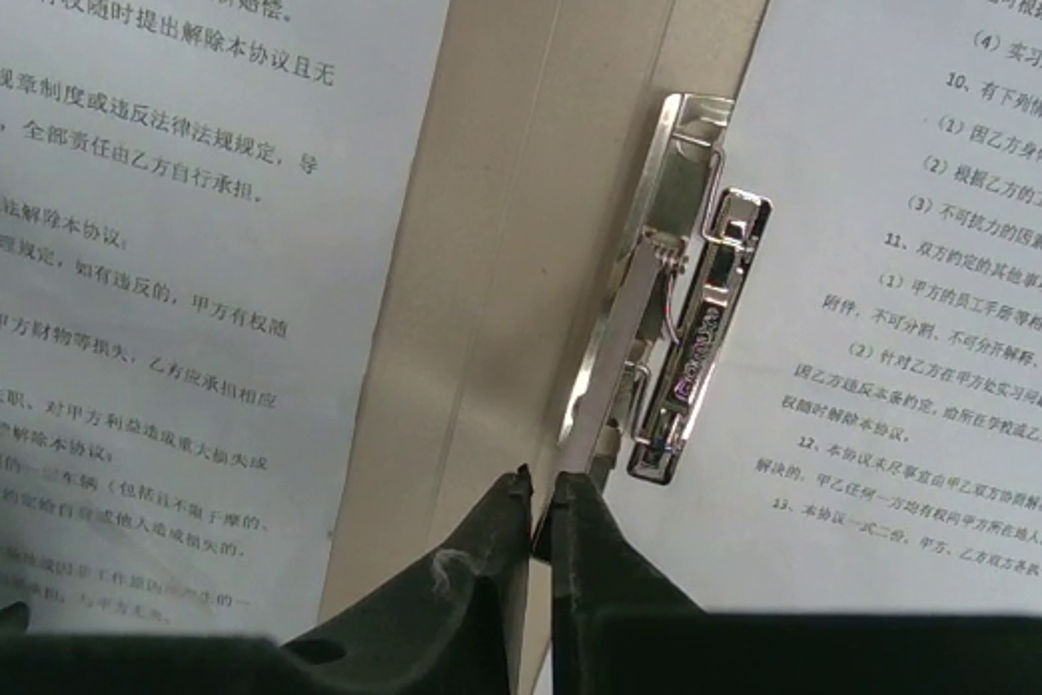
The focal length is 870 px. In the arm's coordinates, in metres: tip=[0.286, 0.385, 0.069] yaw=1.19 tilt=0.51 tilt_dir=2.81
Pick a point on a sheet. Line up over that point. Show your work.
Sheet: pixel (78, 100)
Spot straight below the gripper: (550, 394)
Offset right in the picture ≈ -0.093 m
Offset up in the picture ≈ 0.063 m
Picture right, in the arm's axes = (cos(yaw), sin(yaw)) = (cos(1.19), sin(1.19)) = (0.372, 0.928)
Picture up, in the arm's axes = (-sin(yaw), cos(yaw)) = (-0.928, 0.372)
Move = offset right · picture right + offset up · picture up = -0.093 · (0.372, 0.928) + 0.063 · (-0.928, 0.372) = (-0.093, -0.063) m
Goal = tip + move = (0.286, 0.385) + (-0.093, -0.063) = (0.193, 0.322) m
Length of the move = √((-0.093)² + (-0.063)²) = 0.112 m
Lined up before the move (within 0.02 m)? 0.112 ≥ 0.02, so no
